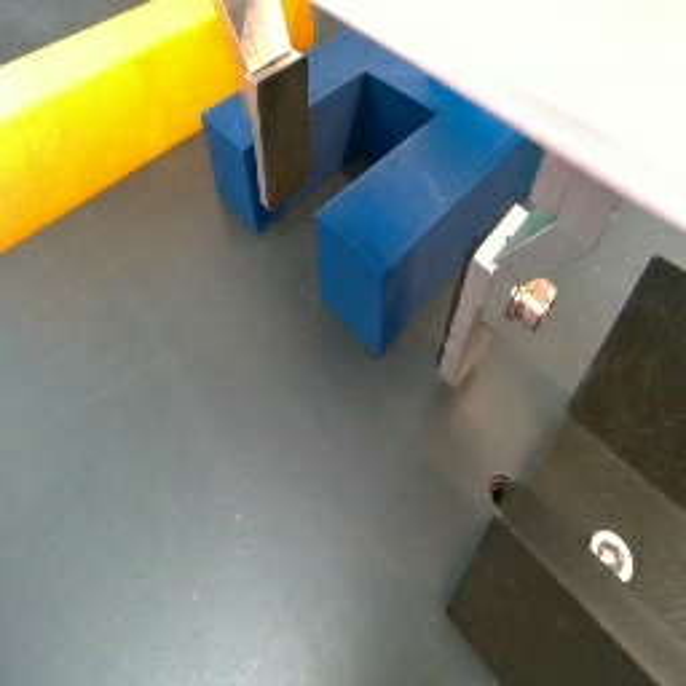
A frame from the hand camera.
From where the picture was taken, pixel x=414, y=247 is about 12.7 centimetres away.
From the camera's viewpoint, the farther of pixel x=229, y=379 and pixel x=556, y=438 is pixel x=229, y=379.
The estimated depth of pixel x=373, y=397 from the camera is 13.7 centimetres.
